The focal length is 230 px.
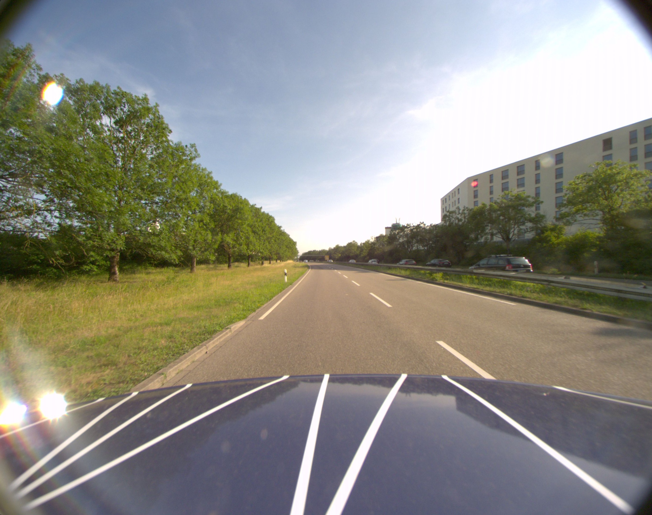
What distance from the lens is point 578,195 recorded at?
19.1m

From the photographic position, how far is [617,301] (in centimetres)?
624

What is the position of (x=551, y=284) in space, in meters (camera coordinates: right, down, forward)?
(7.83, 0.86, 7.99)

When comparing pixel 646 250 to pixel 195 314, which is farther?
pixel 646 250

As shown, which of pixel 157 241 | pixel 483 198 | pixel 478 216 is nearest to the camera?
pixel 157 241

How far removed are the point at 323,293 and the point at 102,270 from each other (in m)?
22.9

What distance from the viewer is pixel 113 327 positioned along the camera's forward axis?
6.05m

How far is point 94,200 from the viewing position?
9079 mm

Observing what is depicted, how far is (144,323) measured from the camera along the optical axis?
648cm

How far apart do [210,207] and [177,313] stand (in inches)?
696

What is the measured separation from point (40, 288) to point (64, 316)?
36.7 feet

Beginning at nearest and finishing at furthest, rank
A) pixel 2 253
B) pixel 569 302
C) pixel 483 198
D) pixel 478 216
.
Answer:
pixel 569 302
pixel 2 253
pixel 478 216
pixel 483 198

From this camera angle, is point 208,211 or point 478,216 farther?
point 478,216

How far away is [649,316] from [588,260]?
20.2 meters

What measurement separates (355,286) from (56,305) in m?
12.4

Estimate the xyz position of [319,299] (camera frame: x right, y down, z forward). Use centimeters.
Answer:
(-31, 167, 966)

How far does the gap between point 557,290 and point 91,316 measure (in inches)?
607

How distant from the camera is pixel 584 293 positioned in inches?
277

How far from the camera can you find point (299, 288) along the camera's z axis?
13.8m

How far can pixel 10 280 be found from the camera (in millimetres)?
16087

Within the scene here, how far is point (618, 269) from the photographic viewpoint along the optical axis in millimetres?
17011

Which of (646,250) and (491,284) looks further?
(646,250)

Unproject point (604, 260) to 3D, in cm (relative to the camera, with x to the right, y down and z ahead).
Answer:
(2158, 6, 1780)
